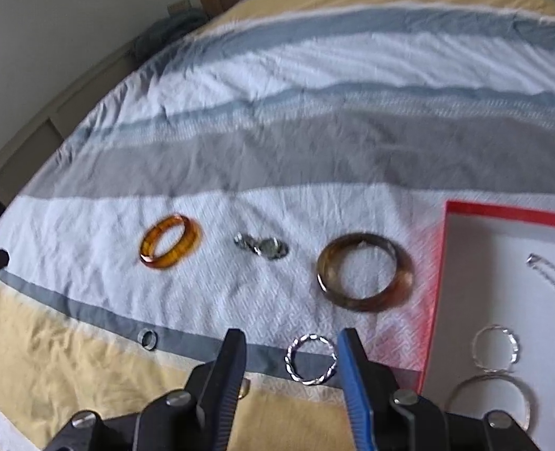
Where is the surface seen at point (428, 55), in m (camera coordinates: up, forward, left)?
(0.354, 0.540, -0.300)

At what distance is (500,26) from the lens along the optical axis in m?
0.627

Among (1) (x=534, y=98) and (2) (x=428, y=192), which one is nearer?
(2) (x=428, y=192)

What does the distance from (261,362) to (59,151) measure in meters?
0.840

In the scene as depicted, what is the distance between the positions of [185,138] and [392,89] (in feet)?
1.183

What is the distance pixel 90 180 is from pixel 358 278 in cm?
54.9

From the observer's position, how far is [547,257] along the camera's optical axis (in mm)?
215

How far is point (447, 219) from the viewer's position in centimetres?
25.6

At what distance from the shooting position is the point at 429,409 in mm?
66

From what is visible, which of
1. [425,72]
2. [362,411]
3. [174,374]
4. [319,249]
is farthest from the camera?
[425,72]

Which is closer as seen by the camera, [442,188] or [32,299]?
[442,188]

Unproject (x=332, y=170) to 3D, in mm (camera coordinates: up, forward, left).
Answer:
(63, 362, -62)

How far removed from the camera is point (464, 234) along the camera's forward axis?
260 millimetres

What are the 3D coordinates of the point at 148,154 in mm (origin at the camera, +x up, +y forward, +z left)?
(133, 555, 239)

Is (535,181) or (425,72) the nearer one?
(535,181)

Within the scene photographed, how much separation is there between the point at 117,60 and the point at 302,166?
177.7 cm

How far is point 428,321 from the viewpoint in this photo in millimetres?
224

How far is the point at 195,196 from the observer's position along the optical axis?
417 millimetres

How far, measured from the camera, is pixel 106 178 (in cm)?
54.7

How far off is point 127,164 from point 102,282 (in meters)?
0.279

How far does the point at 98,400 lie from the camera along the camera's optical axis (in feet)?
0.814

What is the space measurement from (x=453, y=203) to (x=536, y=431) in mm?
200

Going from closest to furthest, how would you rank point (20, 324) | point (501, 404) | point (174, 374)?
point (501, 404)
point (174, 374)
point (20, 324)
